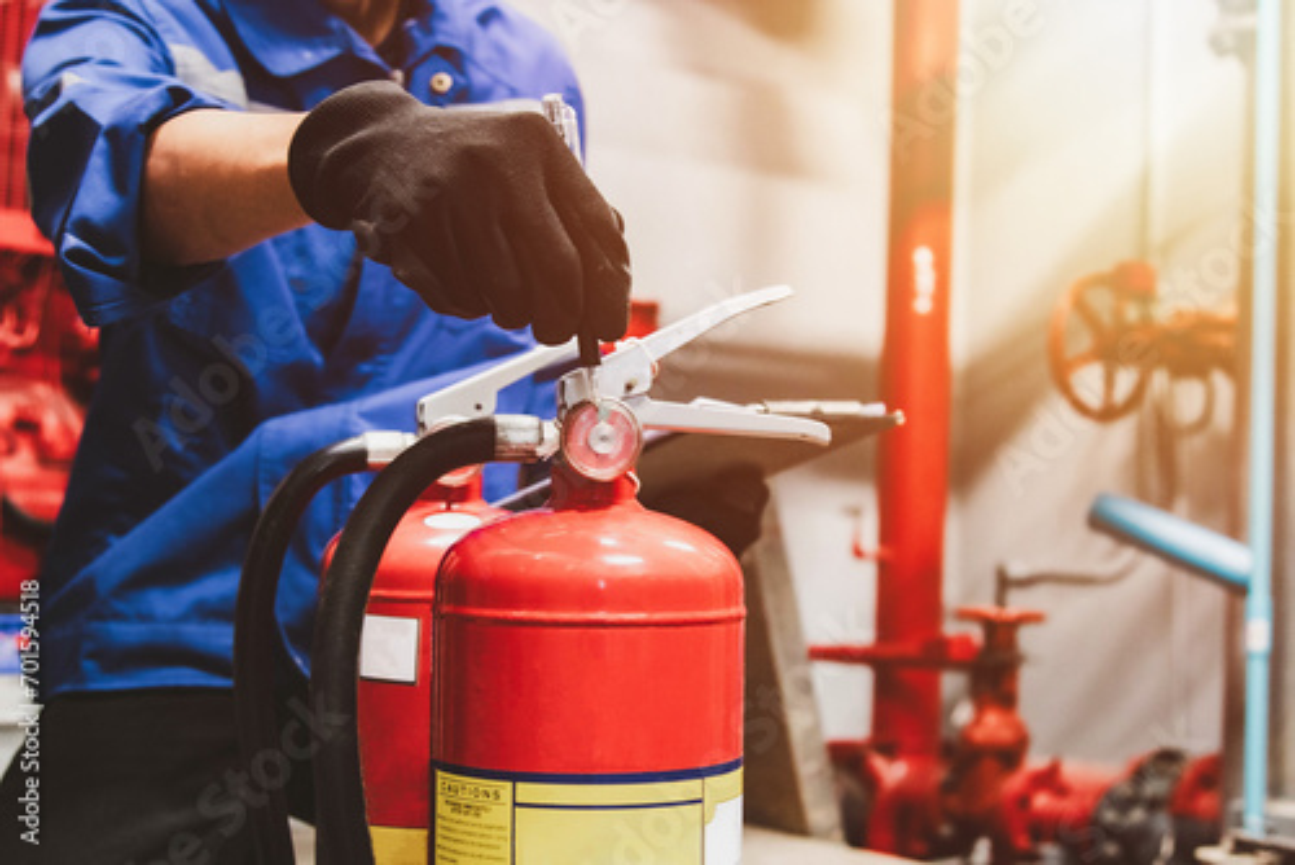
Farther one, point (1143, 734) or the black glove @ (467, 211)? Use a full sentence. Ranking point (1143, 734) and the black glove @ (467, 211) by depth, the farther comes out as point (1143, 734).
Farther one, the extinguisher handle lever @ (726, 420) or the valve handwheel @ (1104, 340)? Use a full sentence. Ranking the extinguisher handle lever @ (726, 420) and the valve handwheel @ (1104, 340) by depth, the farther comes out as the valve handwheel.
Farther one, point (754, 143) or point (205, 703)? Use a full sentence. Ranking point (754, 143) and point (205, 703) by depth, the farther comes out as point (754, 143).
Measure the valve handwheel @ (1104, 340) to the extinguisher handle lever @ (726, 420), straight line. Use centimeters. Reply in plain English. Straight-line distance, the valve handwheel @ (1104, 340) to the extinguisher handle lever @ (726, 420): 128 centimeters.
